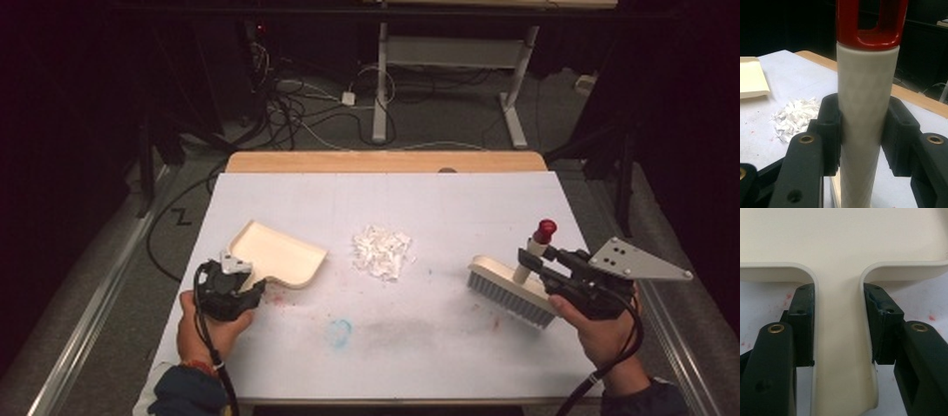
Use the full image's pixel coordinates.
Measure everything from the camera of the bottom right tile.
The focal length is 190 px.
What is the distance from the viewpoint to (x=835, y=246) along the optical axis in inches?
5.11

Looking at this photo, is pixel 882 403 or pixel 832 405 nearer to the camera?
pixel 832 405

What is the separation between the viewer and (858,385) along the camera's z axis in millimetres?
90

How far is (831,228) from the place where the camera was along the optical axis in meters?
0.137

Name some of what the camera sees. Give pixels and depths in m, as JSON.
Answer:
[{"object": "cream plastic dustpan", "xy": [831, 238], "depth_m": 0.133}]

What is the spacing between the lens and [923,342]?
0.064 meters

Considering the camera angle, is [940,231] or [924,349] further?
[940,231]

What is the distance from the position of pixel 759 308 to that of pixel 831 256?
7.3cm

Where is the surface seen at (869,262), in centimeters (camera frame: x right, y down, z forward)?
(1.7, -3.3, 12.6)

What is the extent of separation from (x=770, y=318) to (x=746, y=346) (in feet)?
0.089

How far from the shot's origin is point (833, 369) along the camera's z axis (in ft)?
0.304

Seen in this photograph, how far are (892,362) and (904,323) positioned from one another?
0.061ft

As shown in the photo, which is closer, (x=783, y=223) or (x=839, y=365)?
(x=839, y=365)

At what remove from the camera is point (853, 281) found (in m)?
0.116

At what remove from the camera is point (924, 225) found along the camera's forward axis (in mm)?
139

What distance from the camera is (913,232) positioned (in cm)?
13.7

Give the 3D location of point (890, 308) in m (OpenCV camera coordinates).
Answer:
(0.018, -0.002, 0.076)

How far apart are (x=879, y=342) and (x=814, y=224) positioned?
10.4 centimetres
